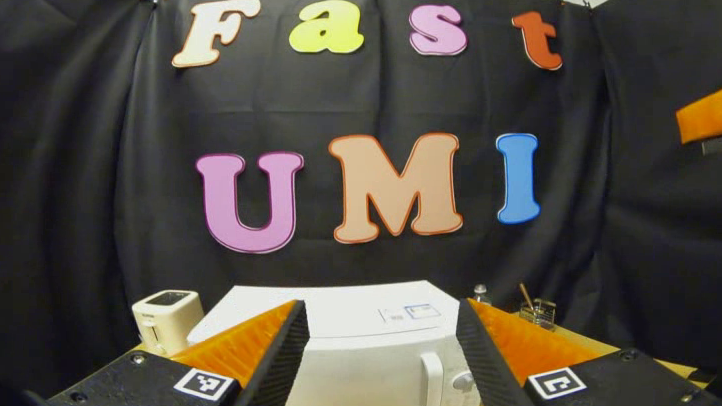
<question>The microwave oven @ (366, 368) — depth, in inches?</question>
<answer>~14.6 in</answer>
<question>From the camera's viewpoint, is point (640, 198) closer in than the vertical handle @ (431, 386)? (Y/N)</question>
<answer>N</answer>
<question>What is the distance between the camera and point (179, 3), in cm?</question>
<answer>~83.4 cm</answer>
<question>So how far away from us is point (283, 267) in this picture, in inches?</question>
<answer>~31.4 in</answer>
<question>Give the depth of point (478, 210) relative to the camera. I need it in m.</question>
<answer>~0.822 m</answer>
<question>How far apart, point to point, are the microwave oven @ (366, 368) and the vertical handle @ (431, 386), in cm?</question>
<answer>~9.4 cm</answer>
